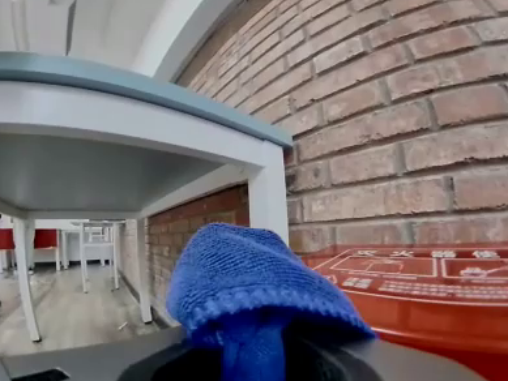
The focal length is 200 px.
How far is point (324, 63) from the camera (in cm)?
32.8
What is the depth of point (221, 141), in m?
0.28
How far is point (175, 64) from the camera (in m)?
0.81
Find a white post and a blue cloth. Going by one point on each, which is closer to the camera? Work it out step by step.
White post: pixel (268, 193), depth: about 33.6 cm
Blue cloth: pixel (239, 286), depth: about 6.7 cm
Compare the depths: 6.7 < 33.6
Closer to the camera: blue cloth
